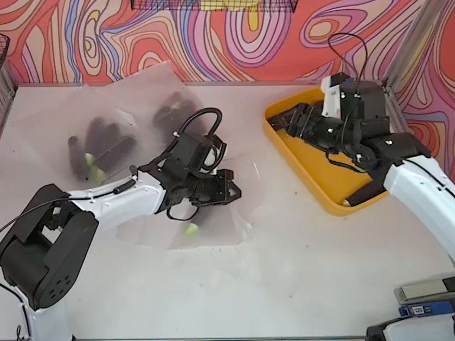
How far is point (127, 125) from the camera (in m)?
1.101
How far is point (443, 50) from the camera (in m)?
1.036
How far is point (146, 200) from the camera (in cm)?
61.9
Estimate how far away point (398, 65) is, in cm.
119.8
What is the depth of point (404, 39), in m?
1.141
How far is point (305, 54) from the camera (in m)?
1.180
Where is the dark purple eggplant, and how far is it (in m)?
(76, 161), 1.019 m
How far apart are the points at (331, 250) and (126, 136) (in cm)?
57.3
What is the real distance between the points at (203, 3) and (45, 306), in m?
0.637
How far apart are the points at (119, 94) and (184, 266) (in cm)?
55.5
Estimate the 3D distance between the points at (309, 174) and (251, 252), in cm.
22.6
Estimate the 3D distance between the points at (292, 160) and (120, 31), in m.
0.584
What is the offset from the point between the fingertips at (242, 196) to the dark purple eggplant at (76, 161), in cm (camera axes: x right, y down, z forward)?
-40.4, -6.3, 14.7
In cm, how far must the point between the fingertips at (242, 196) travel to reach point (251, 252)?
13.5
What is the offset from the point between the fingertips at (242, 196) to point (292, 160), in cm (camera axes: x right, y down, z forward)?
13.5, -6.9, 9.6
